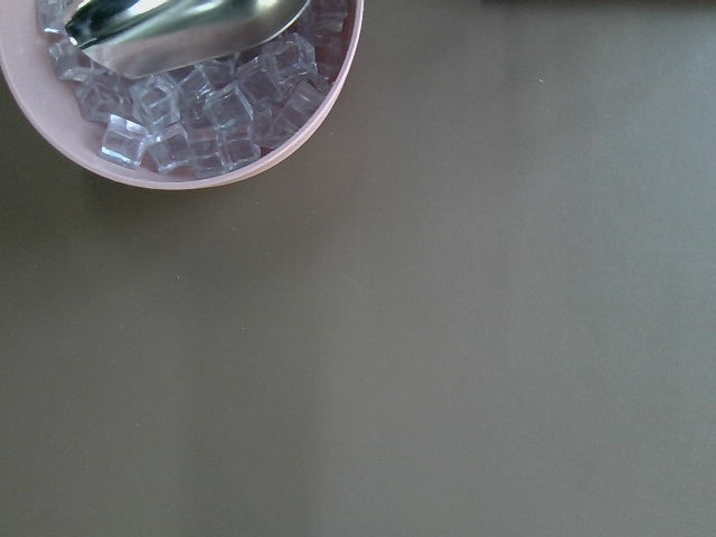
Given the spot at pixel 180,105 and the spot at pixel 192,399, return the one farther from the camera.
The spot at pixel 192,399.
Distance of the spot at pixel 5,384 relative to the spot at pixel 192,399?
Around 138 millimetres.
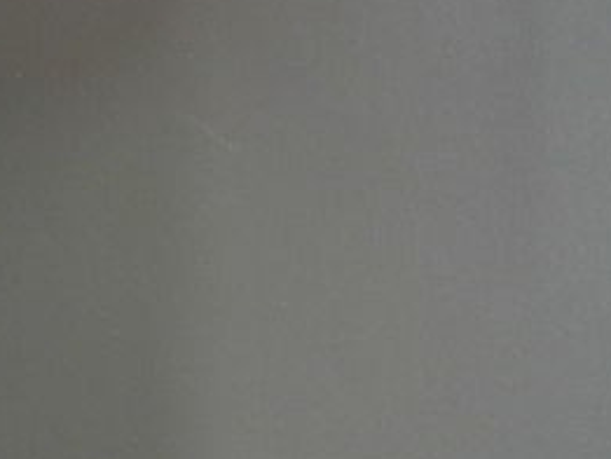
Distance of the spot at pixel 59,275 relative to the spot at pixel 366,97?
Around 115 millimetres.
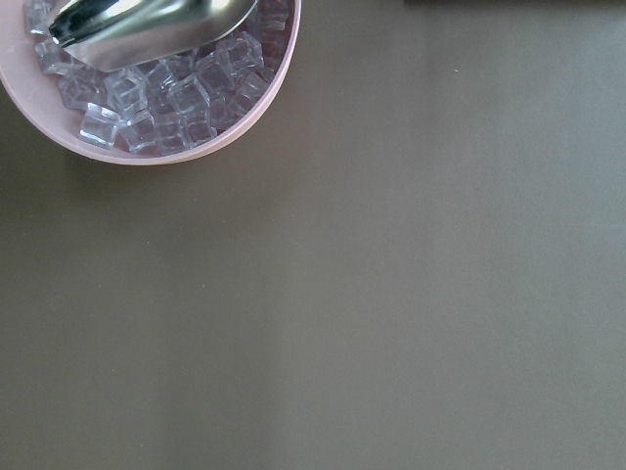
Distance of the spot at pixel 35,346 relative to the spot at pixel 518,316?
Around 392 millimetres.
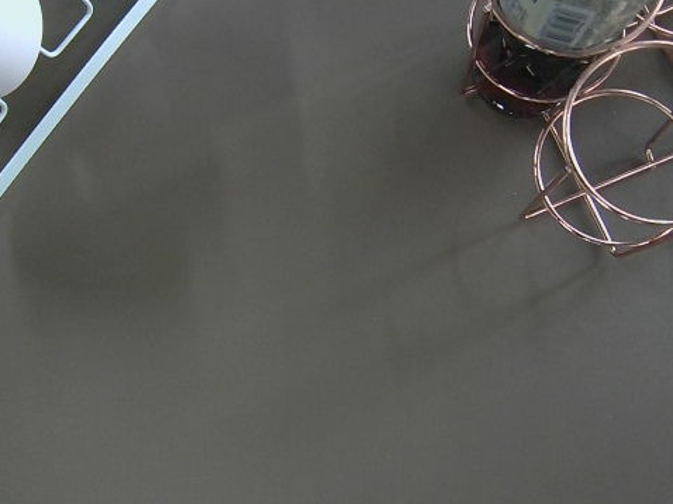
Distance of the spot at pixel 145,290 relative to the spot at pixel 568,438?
Around 278 millimetres.
